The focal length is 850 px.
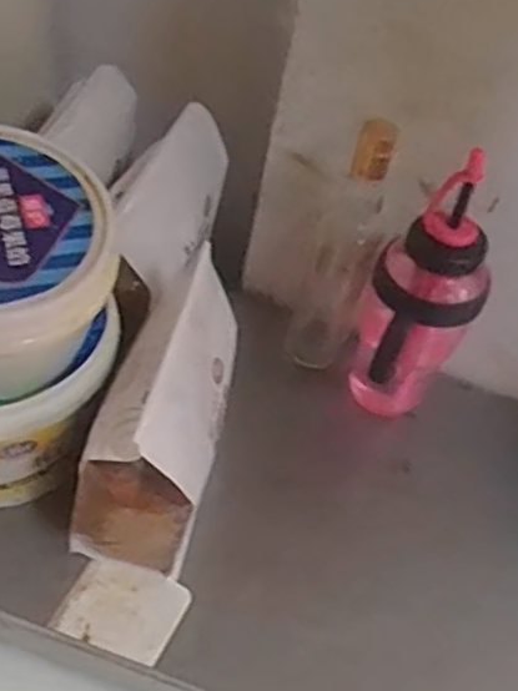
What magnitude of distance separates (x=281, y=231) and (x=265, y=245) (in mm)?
28

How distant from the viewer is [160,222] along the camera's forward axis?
2.604 feet

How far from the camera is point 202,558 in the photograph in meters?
0.746

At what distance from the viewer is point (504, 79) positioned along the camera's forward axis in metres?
0.727

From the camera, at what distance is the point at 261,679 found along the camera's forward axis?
0.679 metres

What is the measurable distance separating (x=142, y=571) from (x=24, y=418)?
0.180 meters

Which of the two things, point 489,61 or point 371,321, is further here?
point 371,321

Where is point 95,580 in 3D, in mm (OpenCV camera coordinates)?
(-141, 203, 710)

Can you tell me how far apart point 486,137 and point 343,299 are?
0.652ft

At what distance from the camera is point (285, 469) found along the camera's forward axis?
2.653 ft

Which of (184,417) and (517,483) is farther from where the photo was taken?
(517,483)

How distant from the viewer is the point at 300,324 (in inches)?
36.72

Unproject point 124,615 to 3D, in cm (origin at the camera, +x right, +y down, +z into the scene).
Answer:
(-11.4, 22.9, 69.6)

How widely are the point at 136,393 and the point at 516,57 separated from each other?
0.394 meters

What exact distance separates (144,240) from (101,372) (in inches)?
5.65

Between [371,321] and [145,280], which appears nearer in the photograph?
[145,280]

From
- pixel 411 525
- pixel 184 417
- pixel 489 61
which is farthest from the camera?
pixel 411 525

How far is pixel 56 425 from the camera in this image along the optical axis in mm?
682

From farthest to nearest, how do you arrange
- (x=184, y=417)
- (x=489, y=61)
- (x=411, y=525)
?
1. (x=411, y=525)
2. (x=489, y=61)
3. (x=184, y=417)

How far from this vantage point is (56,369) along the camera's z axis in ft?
2.226

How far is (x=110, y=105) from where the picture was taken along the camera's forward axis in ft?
2.805

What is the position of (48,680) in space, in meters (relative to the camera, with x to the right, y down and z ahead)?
(-0.166, 0.265, 0.640)

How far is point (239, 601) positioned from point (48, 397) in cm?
24.5
